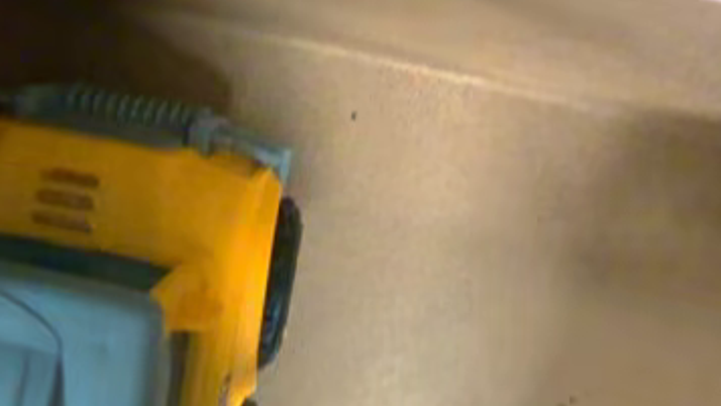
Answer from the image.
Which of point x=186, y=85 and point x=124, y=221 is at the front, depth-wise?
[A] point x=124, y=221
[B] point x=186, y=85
A
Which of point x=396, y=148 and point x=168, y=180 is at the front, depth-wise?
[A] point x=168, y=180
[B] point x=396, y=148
A
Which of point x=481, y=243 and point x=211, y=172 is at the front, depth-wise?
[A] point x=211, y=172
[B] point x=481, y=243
A
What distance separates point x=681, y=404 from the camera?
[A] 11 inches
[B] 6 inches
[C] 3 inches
B
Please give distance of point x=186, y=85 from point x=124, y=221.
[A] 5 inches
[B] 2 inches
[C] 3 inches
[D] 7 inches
B
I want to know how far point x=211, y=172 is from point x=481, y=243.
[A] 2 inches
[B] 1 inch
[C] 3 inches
C
